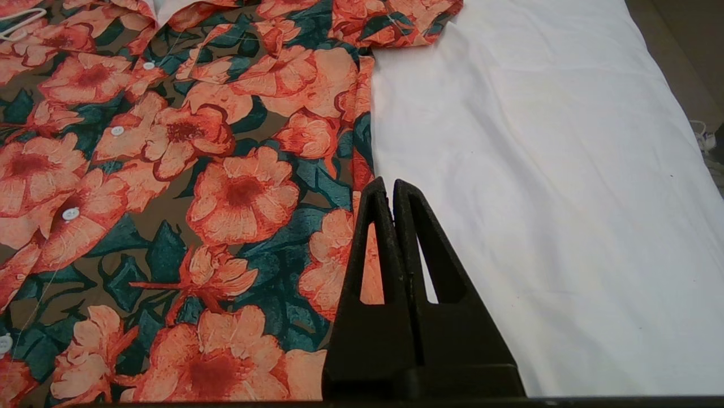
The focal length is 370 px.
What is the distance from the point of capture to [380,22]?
40.7 centimetres

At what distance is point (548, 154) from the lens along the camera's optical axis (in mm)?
322

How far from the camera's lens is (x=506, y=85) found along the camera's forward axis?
372mm

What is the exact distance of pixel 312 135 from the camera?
361 millimetres

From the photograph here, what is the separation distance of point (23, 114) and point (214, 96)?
0.704 ft

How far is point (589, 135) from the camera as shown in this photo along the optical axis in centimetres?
33.6

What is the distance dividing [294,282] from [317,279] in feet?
0.06

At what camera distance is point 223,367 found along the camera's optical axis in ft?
0.83

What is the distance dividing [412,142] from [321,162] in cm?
8.8

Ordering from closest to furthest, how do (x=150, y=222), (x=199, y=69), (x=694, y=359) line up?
(x=694, y=359)
(x=150, y=222)
(x=199, y=69)

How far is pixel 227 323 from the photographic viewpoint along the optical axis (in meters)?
0.27

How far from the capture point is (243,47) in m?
0.44

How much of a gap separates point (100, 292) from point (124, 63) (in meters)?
0.30

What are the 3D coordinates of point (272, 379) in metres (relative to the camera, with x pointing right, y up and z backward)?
(-0.062, -0.119, -0.246)

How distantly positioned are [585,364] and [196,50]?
0.50 metres

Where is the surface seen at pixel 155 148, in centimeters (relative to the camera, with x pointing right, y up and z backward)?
(-21.0, 5.7, -36.3)

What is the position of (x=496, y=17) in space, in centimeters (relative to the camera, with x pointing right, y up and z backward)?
(15.9, 22.5, -43.2)

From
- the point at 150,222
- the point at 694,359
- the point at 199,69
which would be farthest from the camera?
the point at 199,69

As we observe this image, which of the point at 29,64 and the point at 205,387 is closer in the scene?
the point at 205,387

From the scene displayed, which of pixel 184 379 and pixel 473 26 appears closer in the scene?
pixel 184 379

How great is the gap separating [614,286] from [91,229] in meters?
0.42

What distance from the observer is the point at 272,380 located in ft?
0.81
